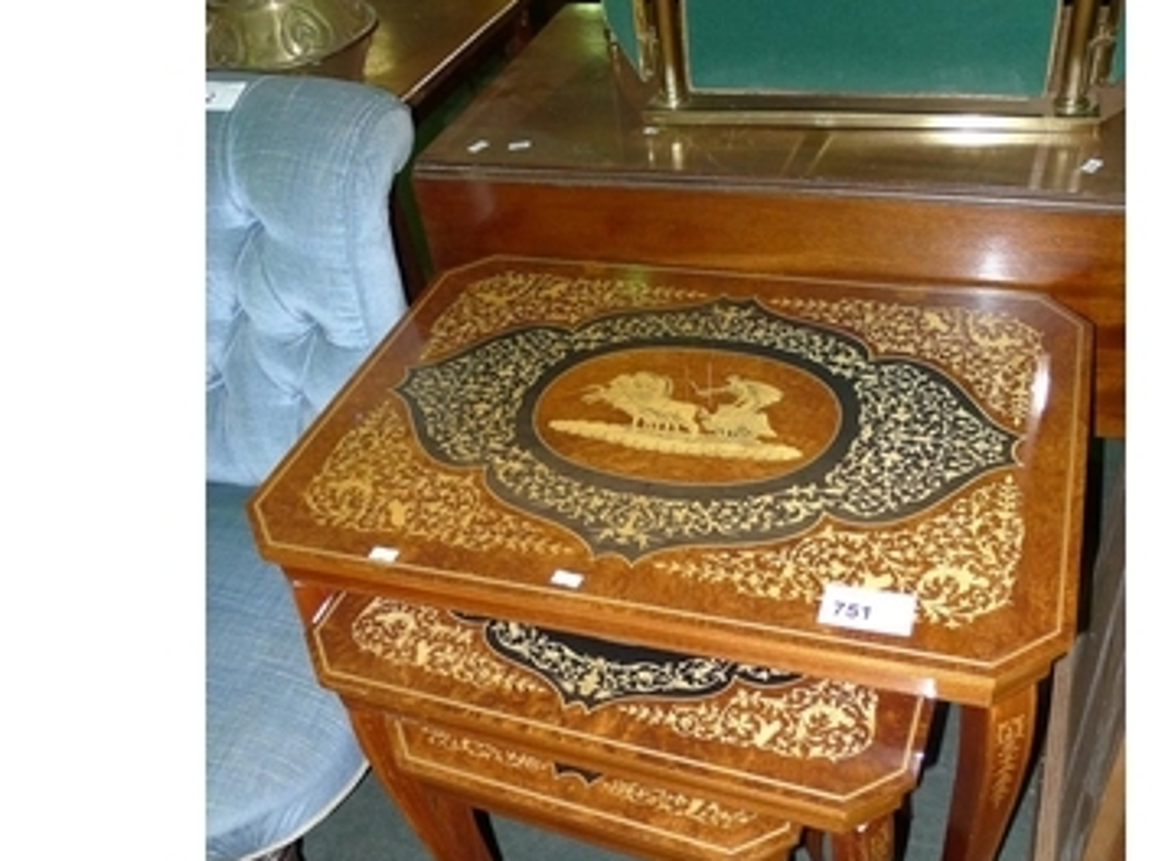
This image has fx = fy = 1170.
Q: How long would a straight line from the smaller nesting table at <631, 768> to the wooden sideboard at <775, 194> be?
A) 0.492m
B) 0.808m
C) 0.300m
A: A) 0.492m
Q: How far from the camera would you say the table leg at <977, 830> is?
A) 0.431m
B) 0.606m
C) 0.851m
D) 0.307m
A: C) 0.851m
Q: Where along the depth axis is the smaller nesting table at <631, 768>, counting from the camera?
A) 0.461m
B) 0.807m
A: B) 0.807m
